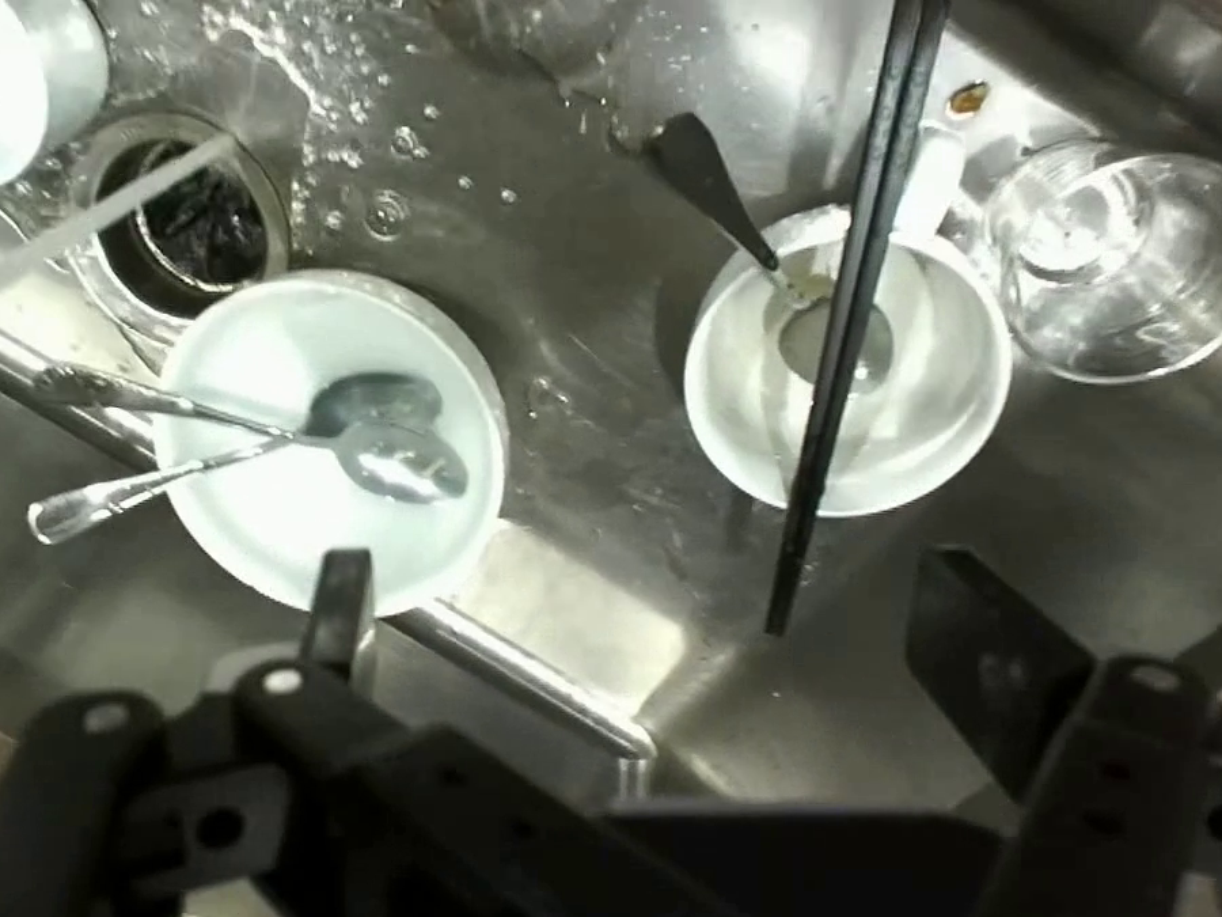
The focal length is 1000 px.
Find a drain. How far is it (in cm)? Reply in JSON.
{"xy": [200, 246], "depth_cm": 49.8}
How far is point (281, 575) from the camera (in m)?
0.483
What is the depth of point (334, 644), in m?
0.127
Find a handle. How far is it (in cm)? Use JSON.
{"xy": [67, 514], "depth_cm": 44.9}
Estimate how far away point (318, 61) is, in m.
0.425
